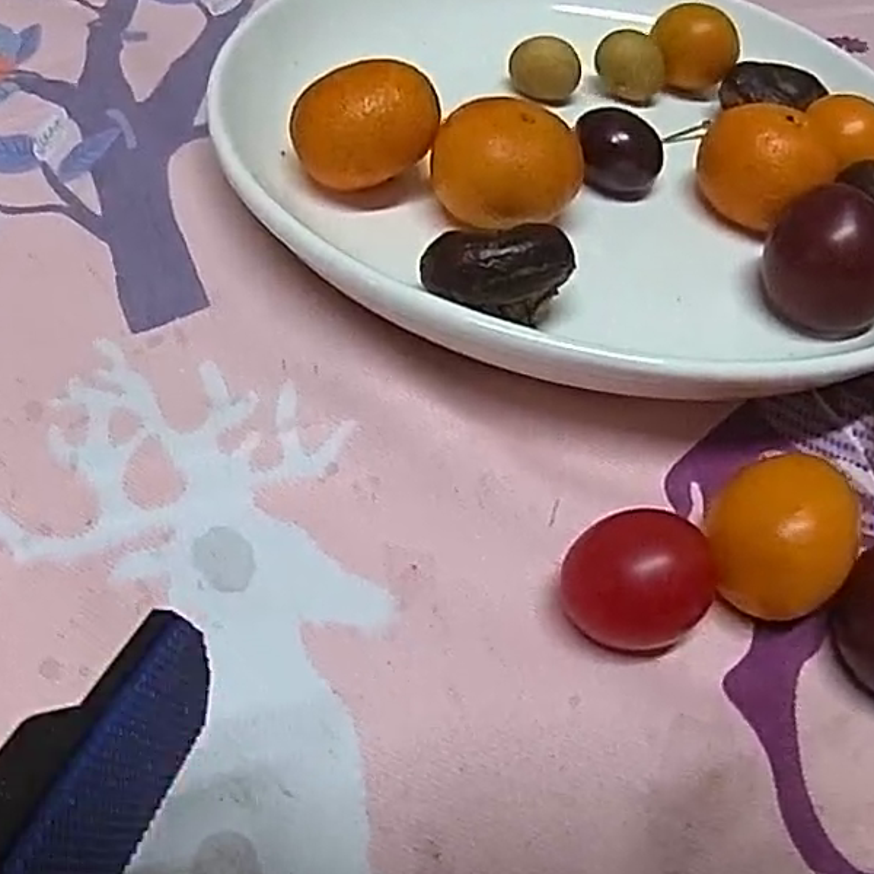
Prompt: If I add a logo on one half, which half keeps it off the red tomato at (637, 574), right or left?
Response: Left

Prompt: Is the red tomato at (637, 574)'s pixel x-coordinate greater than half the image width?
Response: Yes

